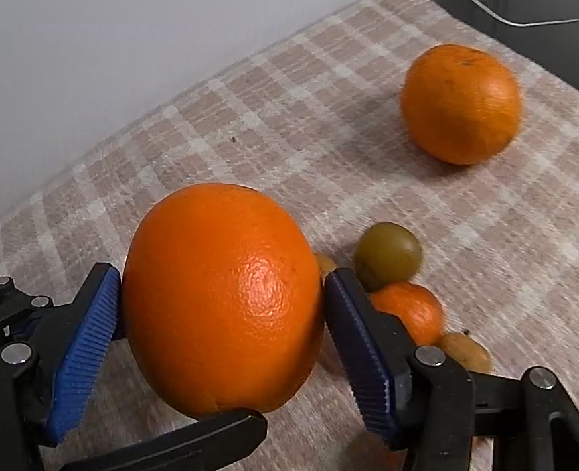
From the camera, how far is the surface at (296, 329)?
11.1 cm.
From the camera, how far is the surface at (215, 439)?
9.2 cm.
From the camera, how far is the surface at (332, 126)?
25.3 cm.
